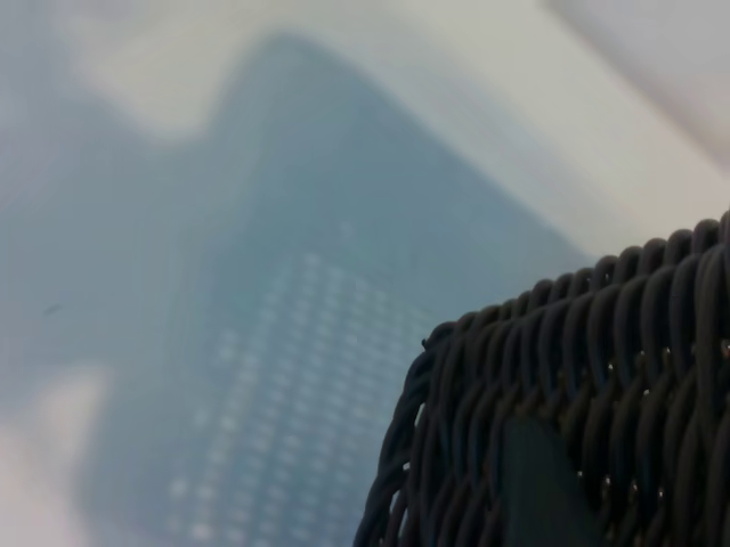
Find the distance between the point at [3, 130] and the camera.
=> The camera is separated from the point at [3, 130] by 14.7 cm.
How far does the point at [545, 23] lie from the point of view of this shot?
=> The range from the camera to the point at [545, 23] is 27.8 cm.
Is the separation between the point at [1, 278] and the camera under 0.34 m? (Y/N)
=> Y
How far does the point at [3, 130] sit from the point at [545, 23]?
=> As the crow flies, the point at [545, 23] to the point at [3, 130] is 23.0 cm.
